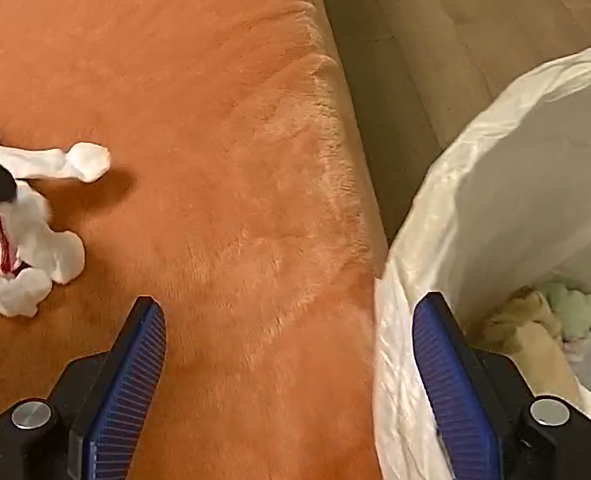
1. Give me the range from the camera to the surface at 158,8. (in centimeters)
around 30 centimeters
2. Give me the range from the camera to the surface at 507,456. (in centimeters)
around 7 centimeters
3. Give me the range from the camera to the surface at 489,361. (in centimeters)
around 9 centimeters
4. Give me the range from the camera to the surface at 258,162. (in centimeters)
around 24 centimeters
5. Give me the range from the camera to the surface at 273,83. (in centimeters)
around 26 centimeters
